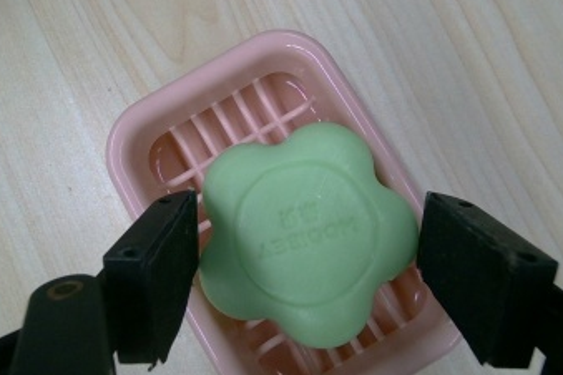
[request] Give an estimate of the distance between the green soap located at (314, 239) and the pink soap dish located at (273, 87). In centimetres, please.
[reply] 5.9 cm.
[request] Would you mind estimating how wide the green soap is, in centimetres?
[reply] 5.2 cm.
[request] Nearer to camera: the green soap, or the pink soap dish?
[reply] The green soap.
